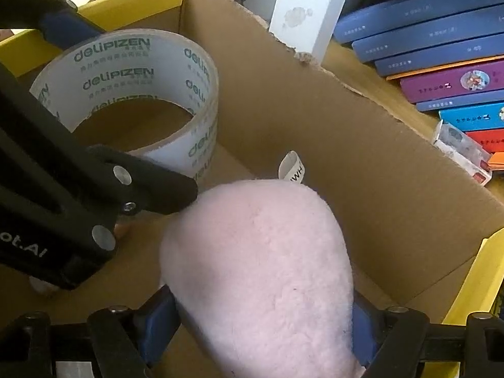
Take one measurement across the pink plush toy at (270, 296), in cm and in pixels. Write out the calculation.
True span ≈ 5.6 cm
Edge pixels: (181, 313), (353, 281)
Apparent span = √((353 − 181)² + (313 − 281)²) = 175 px
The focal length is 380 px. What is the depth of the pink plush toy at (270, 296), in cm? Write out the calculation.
Distance from the camera = focal length × true span / apparent span = 380 × 5.6 / 175 = 12.2 cm
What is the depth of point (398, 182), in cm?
18.4
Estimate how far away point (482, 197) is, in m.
0.154
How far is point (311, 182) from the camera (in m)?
0.232
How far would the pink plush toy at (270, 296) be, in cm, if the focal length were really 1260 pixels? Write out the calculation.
Distance from the camera = focal length × true span / apparent span = 1260 × 5.6 / 175 = 40.3 cm
